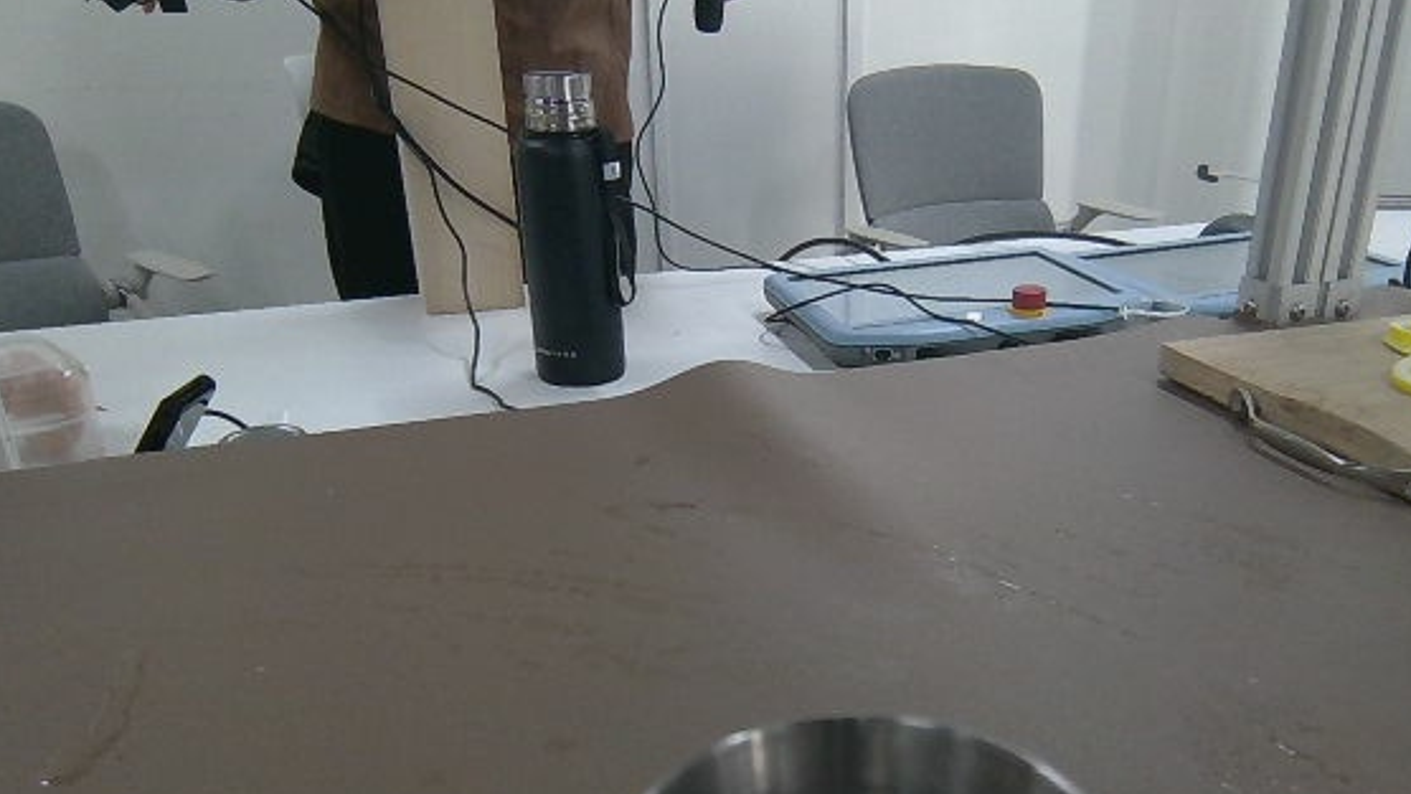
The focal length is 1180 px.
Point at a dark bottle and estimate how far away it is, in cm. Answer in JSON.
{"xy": [564, 156], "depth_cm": 84.4}
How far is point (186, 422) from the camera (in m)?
0.741
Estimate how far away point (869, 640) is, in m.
0.369
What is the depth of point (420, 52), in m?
1.015
